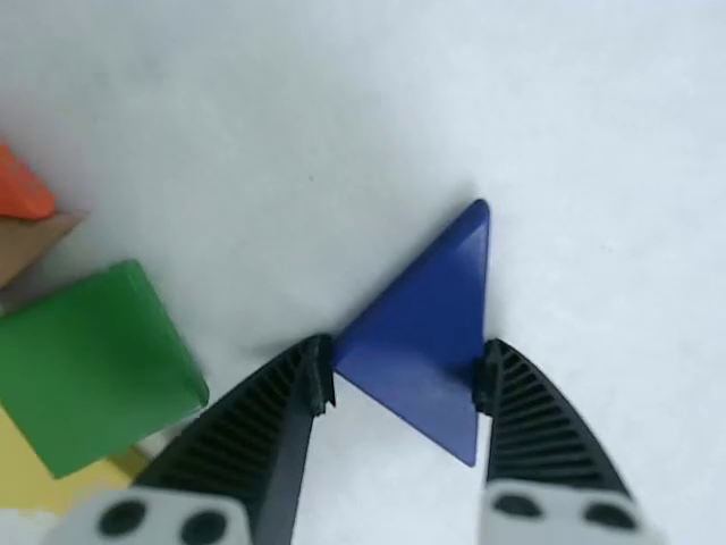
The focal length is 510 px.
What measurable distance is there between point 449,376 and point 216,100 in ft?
0.268

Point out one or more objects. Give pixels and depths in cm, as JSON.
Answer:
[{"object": "blue triangle", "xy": [430, 330], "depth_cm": 11.9}]

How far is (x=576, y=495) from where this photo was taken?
7.8 cm

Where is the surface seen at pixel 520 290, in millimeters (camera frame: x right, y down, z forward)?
(36, 4, 128)

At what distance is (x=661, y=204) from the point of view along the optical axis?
120mm

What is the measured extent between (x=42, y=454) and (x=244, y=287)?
0.071m

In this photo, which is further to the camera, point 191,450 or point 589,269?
point 589,269

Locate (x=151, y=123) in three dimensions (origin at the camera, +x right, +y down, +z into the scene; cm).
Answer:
(-4.8, -3.2, 11.0)

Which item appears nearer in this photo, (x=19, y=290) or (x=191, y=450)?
(x=191, y=450)

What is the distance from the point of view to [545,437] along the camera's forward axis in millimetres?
93

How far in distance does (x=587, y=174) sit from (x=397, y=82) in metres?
0.047

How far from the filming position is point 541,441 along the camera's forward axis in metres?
0.092

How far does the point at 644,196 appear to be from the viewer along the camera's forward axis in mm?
119

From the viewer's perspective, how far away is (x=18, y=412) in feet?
0.421

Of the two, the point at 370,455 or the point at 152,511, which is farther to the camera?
the point at 370,455

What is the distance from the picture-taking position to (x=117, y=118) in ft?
0.361

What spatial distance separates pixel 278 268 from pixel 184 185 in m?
0.028

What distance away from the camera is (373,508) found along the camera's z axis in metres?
0.155
